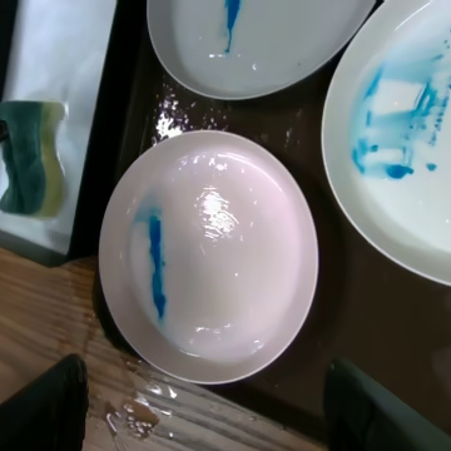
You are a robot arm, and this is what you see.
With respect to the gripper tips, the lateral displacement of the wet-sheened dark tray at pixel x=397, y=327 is 11.8 centimetres right.
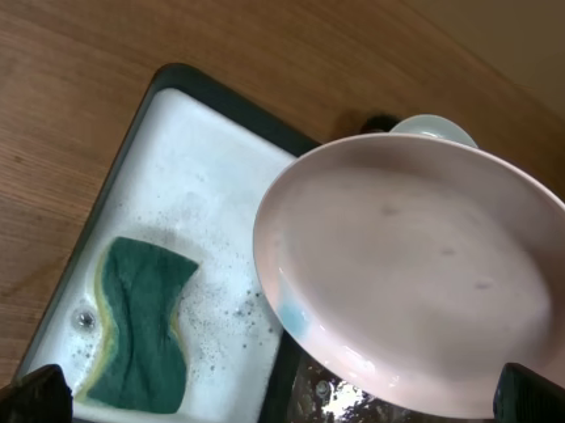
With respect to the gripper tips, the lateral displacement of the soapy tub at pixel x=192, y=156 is 7.6 centimetres left.
